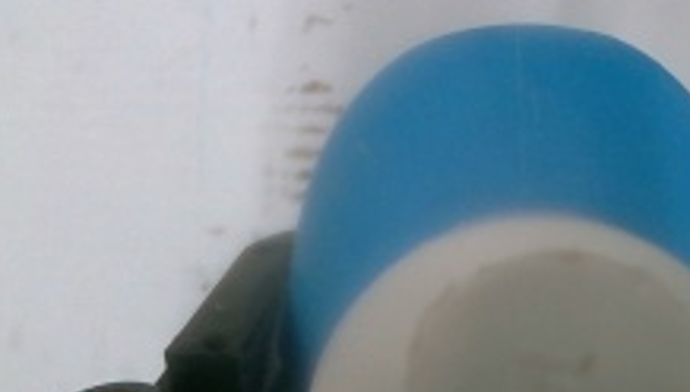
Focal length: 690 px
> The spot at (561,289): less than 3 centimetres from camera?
No
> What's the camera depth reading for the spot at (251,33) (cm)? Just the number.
37.9
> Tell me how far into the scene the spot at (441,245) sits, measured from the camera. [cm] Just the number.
6.8
